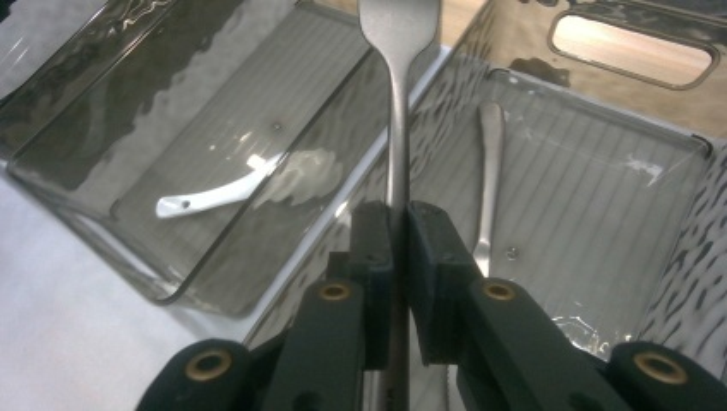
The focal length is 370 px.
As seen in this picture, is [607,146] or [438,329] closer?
[438,329]

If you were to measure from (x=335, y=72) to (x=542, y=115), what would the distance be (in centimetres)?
16.2

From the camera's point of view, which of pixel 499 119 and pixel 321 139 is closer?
pixel 321 139

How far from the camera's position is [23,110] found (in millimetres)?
247

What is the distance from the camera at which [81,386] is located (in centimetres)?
23.7

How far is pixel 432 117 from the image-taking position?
0.216 m

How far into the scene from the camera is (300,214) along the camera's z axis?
22.9 centimetres

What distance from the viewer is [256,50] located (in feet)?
1.078

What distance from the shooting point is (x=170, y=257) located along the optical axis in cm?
26.0

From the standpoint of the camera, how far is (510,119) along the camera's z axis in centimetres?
26.1

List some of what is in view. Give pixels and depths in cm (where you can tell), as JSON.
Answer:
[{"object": "metal utensil", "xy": [487, 182], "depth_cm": 24.1}, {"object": "metal fork", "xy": [398, 129]}]

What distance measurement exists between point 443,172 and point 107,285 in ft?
0.817

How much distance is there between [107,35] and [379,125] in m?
0.210

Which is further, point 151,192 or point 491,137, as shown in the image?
point 151,192

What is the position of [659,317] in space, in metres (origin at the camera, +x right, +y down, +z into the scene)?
(0.148, 0.056, 0.185)

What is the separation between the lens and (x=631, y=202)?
22.4cm

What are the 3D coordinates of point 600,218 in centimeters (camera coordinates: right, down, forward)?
(14.4, 0.8, 22.4)

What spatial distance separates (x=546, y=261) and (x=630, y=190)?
70 mm
